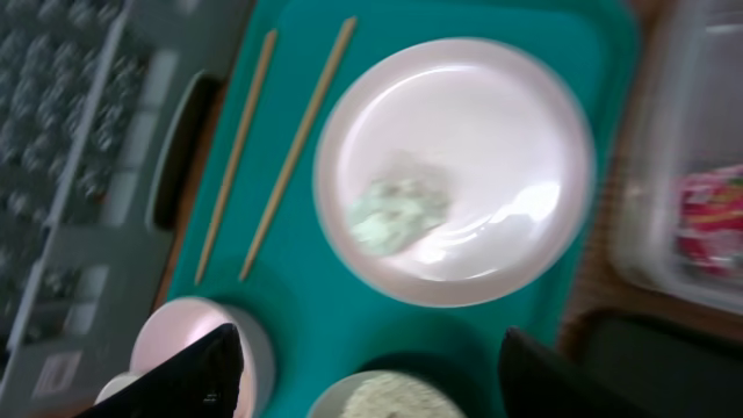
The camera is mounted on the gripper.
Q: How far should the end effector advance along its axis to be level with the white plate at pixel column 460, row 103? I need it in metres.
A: 0.211 metres
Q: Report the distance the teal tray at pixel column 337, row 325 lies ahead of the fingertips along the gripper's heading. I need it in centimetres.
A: 15.9 centimetres
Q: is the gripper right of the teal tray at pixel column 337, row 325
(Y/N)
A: Y
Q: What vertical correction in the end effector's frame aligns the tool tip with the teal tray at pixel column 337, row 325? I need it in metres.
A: down by 0.137 metres
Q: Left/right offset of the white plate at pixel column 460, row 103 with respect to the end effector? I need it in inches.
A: right by 2.6 inches
